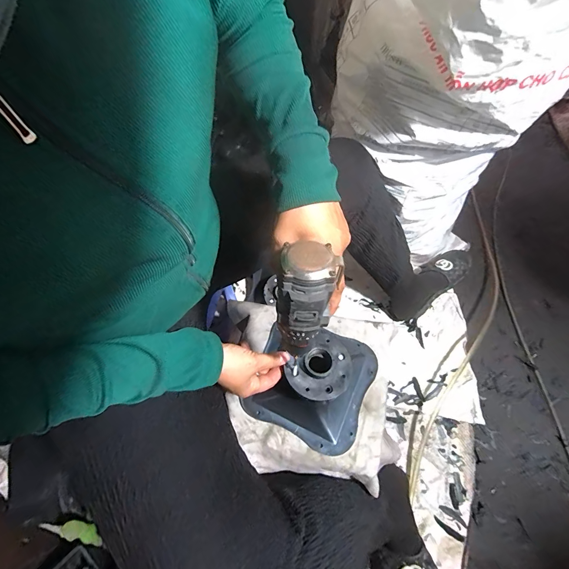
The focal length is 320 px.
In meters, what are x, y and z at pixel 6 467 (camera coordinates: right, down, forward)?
(-0.522, 0.343, 0.599)

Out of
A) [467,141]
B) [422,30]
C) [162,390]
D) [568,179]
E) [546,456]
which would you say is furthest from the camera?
[568,179]

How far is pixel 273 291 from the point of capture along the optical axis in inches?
29.82

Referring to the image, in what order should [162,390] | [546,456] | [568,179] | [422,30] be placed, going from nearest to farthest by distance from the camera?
1. [162,390]
2. [422,30]
3. [546,456]
4. [568,179]

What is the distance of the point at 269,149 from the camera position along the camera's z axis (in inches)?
12.50

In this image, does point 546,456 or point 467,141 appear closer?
point 467,141

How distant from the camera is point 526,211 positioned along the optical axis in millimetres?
1130

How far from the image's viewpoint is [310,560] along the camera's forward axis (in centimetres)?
33.9

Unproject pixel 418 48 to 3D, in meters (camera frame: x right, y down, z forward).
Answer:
(0.197, -0.347, 0.470)

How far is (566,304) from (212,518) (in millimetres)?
1113

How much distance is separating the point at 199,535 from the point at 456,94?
611 millimetres

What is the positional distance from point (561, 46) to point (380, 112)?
25.0 centimetres

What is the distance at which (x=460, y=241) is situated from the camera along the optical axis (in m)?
1.022

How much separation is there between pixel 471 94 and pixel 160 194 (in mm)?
456

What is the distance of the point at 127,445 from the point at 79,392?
0.078 m

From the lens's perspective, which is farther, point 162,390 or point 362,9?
point 362,9

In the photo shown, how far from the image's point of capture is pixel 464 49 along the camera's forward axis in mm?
394

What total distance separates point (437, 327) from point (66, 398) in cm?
83.3

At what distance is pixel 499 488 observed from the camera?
2.288 feet

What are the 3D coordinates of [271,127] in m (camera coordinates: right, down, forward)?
(-0.013, -0.154, 0.312)

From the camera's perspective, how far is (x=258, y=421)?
0.483 metres

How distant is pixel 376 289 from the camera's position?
90.5cm
